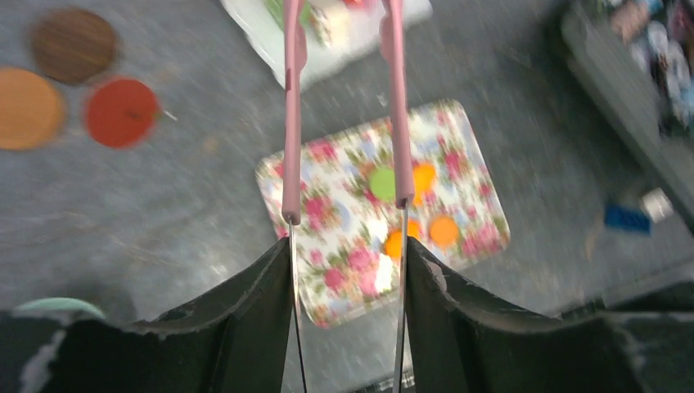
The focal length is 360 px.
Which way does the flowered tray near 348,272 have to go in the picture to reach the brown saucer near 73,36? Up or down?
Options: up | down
up
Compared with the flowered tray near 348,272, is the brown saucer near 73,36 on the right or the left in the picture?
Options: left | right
left
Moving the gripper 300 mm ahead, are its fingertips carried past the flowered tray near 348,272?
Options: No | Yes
Yes
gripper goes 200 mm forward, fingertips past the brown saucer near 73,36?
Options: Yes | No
No
